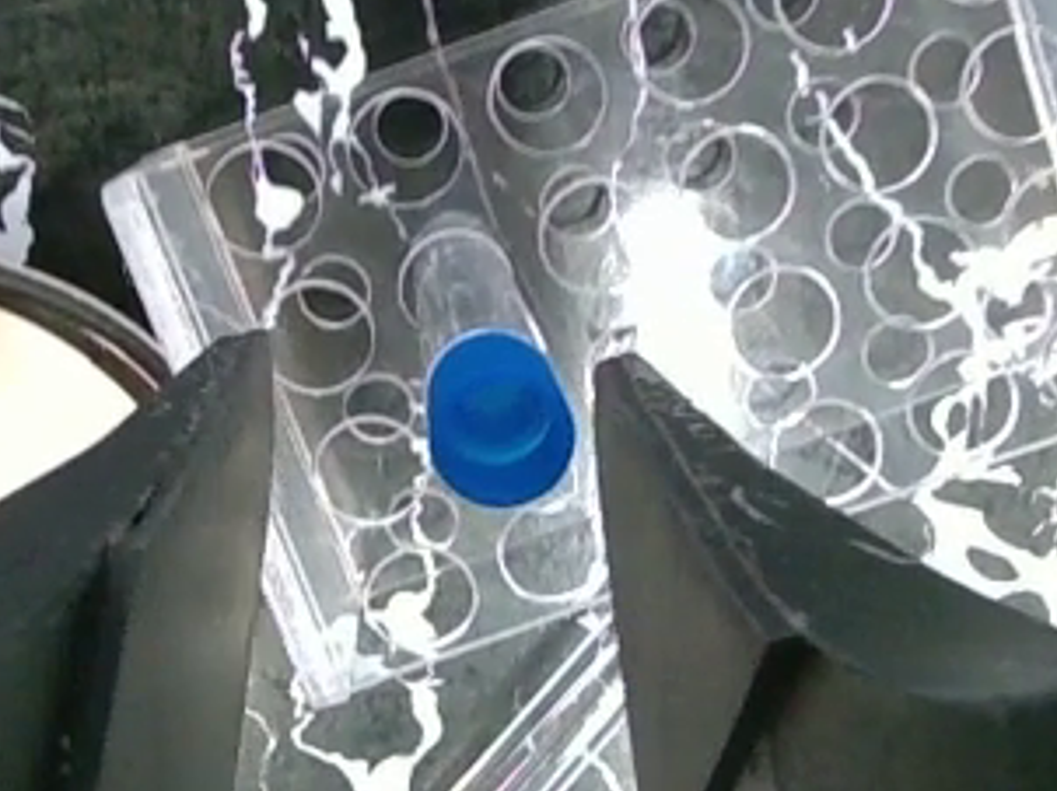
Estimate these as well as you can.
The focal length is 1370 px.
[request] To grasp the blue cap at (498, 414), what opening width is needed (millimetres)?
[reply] Roughly 13 millimetres.
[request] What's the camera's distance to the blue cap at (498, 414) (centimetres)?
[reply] Roughly 12.2 centimetres.
